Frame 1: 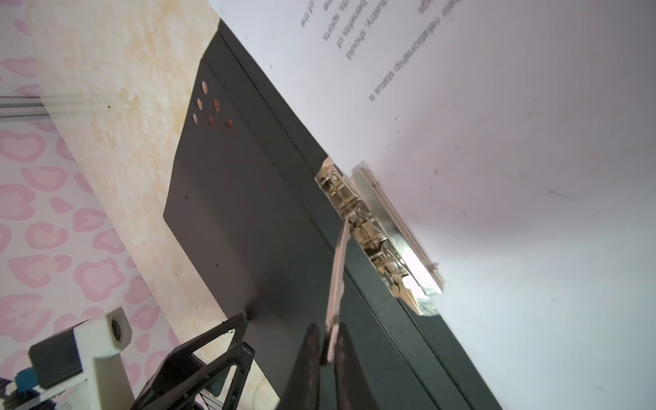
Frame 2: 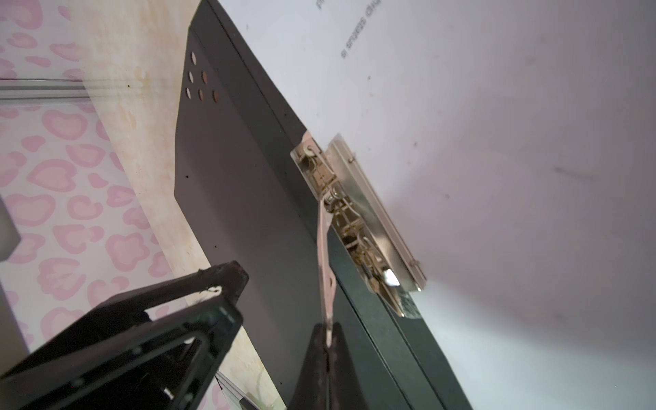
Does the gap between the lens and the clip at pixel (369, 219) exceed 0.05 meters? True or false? true
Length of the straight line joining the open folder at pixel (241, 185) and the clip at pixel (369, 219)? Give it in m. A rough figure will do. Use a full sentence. Measured point to point, the open folder at pixel (241, 185) and the clip at pixel (369, 219) are 0.11 meters apart.
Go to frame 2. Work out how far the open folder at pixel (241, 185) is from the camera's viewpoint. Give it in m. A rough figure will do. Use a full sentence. The camera sees the open folder at pixel (241, 185) at a depth of 0.17 meters.
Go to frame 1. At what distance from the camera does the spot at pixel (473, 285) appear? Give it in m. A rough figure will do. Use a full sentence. The depth at the spot at pixel (473, 285) is 0.10 meters.
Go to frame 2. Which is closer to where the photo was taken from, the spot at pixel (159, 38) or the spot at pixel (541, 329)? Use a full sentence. Checking the spot at pixel (159, 38) against the spot at pixel (541, 329), the one with less depth is the spot at pixel (541, 329).
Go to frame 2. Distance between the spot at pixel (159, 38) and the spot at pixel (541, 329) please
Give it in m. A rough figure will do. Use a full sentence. A straight line from the spot at pixel (159, 38) to the spot at pixel (541, 329) would be 0.30 meters long.
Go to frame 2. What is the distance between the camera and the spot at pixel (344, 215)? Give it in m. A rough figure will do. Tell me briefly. The spot at pixel (344, 215) sits 0.11 meters from the camera.
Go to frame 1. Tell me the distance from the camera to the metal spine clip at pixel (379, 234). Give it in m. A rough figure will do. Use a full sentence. The estimated depth of the metal spine clip at pixel (379, 234) from the camera is 0.12 meters.
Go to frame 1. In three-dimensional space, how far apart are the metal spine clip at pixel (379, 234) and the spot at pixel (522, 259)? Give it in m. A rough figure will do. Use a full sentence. In the real scene, the metal spine clip at pixel (379, 234) and the spot at pixel (522, 259) are separated by 0.06 meters, point to point.
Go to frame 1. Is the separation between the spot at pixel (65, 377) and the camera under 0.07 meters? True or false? false
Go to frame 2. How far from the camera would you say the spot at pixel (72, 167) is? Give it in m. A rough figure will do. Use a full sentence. The camera sees the spot at pixel (72, 167) at a depth of 0.54 meters.
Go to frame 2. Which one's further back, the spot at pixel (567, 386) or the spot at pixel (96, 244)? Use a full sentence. When the spot at pixel (567, 386) and the spot at pixel (96, 244) are compared by camera distance, the farther is the spot at pixel (96, 244).
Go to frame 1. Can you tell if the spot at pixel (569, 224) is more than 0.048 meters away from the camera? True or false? true
